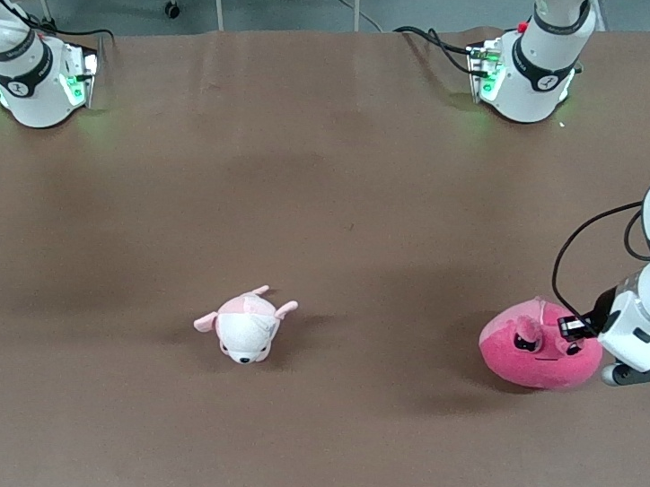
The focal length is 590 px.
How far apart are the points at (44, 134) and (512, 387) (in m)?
1.092
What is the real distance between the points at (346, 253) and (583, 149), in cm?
56.4
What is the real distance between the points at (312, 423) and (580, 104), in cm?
90.4
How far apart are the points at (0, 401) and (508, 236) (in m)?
1.022
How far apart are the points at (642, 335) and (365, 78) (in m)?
0.871
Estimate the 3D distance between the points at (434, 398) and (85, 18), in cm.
221.6
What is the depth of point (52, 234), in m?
1.204
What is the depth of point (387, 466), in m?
1.027
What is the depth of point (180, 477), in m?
1.029
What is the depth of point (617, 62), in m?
1.332
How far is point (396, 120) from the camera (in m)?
1.289
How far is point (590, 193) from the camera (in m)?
1.210
